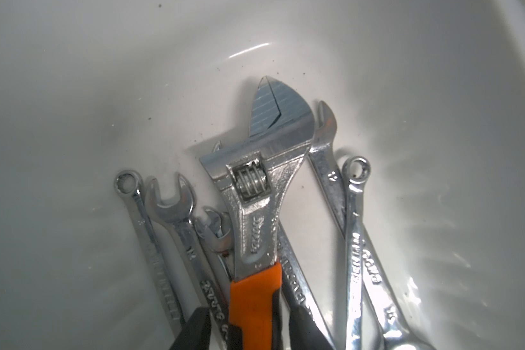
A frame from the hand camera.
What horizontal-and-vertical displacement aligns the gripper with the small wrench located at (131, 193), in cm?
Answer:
left: 6.3 cm; up: 3.3 cm
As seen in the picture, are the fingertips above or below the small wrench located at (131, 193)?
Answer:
below
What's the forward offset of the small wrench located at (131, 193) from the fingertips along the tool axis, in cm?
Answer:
4.0 cm
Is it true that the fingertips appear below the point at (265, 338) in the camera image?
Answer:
no
